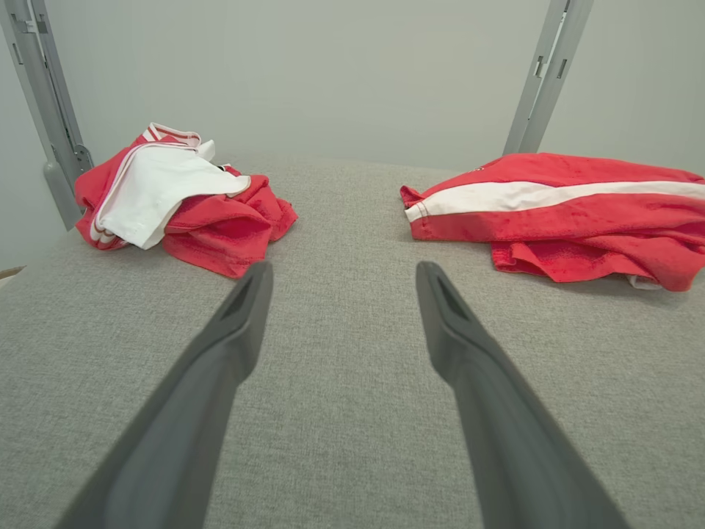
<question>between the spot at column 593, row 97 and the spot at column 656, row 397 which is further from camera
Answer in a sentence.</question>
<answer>The spot at column 593, row 97 sits farther back.</answer>
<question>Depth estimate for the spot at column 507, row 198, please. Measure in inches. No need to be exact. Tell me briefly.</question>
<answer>12 in or so.</answer>
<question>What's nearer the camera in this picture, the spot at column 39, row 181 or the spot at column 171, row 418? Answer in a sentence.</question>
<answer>The spot at column 171, row 418 is the nearer one.</answer>
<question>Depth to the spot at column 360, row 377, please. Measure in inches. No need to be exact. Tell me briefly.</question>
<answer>Close to 9 in.</answer>
